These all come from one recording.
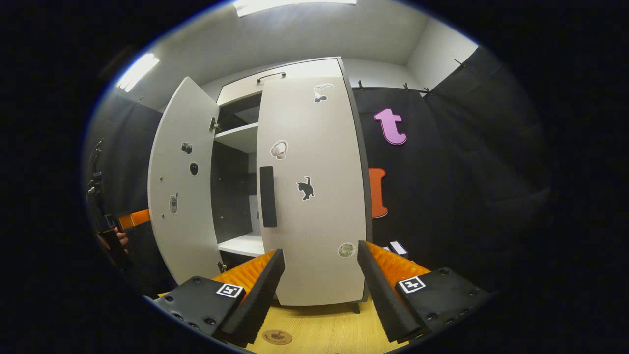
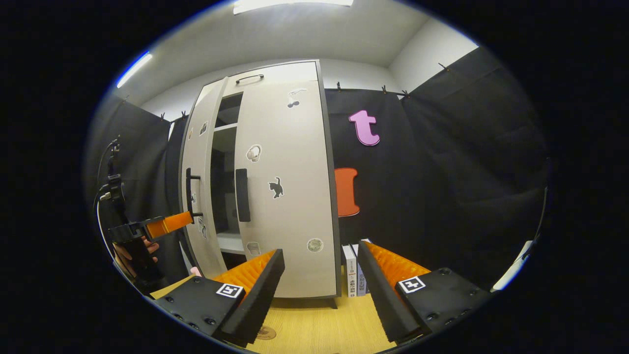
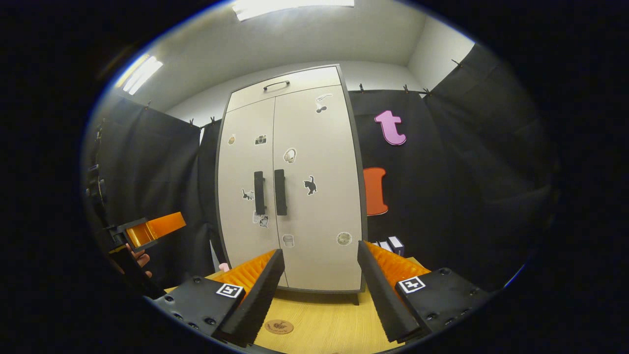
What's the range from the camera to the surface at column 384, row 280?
About 7.5 centimeters
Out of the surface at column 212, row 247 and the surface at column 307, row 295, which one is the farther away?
The surface at column 212, row 247
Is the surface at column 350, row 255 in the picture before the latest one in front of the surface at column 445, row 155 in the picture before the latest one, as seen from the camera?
Yep
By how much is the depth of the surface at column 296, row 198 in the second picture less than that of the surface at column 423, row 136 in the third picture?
37.1 centimeters
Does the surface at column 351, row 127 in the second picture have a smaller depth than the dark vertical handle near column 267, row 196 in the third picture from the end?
Nope
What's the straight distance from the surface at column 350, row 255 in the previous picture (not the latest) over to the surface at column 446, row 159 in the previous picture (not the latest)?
About 77.7 centimeters
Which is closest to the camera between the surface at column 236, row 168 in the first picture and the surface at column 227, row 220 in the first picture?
The surface at column 227, row 220 in the first picture
